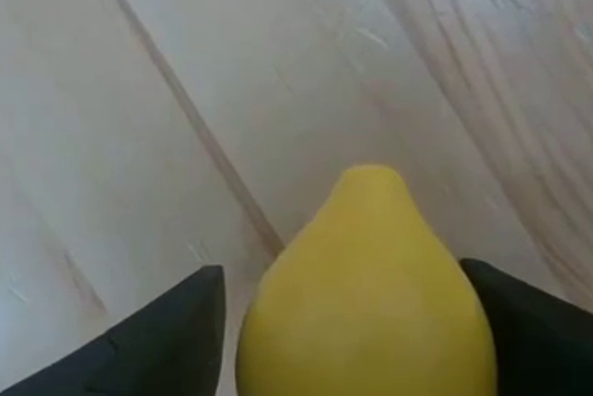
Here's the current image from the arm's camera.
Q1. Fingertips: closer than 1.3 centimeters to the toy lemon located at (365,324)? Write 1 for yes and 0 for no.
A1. 0

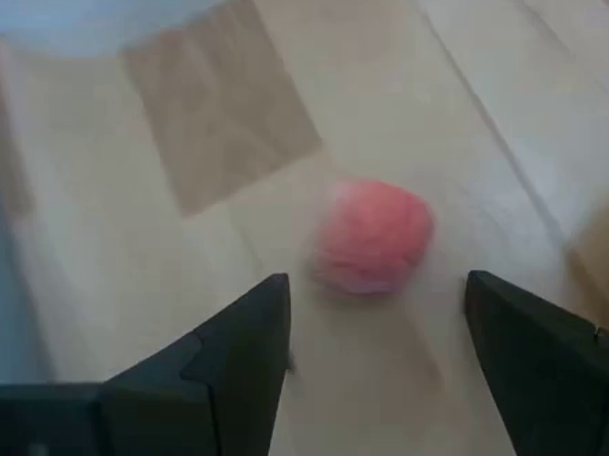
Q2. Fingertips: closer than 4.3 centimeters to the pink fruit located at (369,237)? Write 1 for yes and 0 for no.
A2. 1

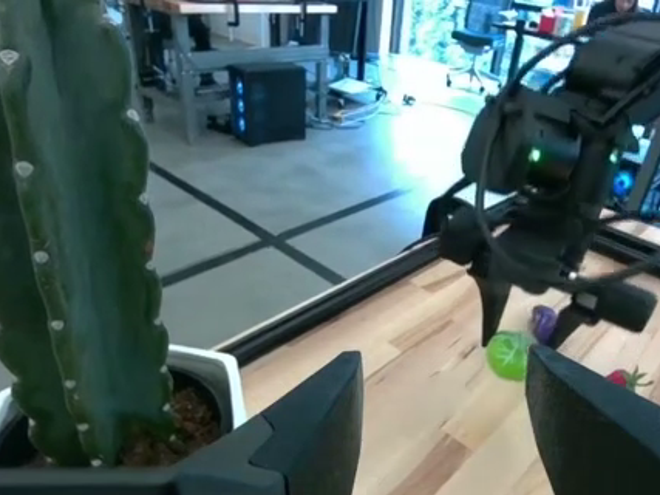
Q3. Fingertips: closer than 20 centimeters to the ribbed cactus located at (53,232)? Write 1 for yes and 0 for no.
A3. 1

